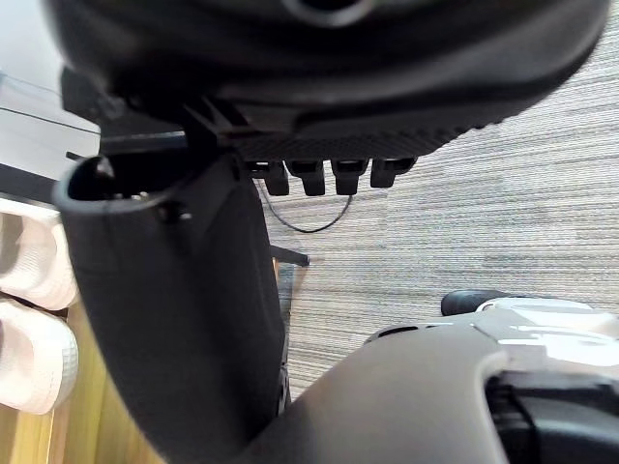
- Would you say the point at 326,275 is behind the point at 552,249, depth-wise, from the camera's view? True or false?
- True
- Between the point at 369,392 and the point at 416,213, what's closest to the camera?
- The point at 369,392
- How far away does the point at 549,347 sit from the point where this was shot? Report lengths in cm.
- 7.3 centimeters
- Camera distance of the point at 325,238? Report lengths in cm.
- 68.8 centimeters
